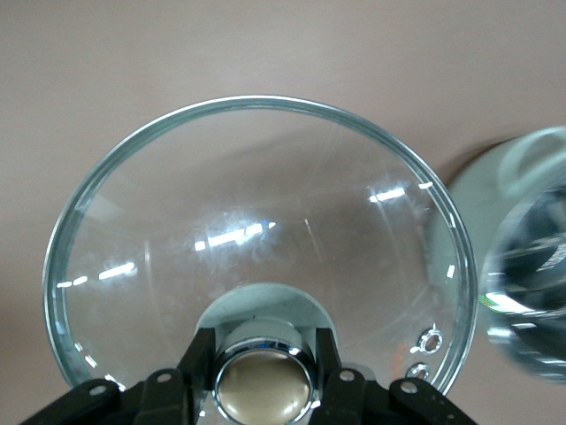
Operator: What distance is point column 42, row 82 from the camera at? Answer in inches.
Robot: Around 14.7 in.
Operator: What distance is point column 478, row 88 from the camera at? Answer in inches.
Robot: Around 15.1 in.
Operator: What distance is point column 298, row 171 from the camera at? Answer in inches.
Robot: Around 14.5 in.
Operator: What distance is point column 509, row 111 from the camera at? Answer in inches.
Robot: Around 15.3 in.
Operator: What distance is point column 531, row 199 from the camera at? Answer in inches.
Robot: Around 11.4 in.
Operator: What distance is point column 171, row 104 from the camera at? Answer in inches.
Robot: Around 15.1 in.
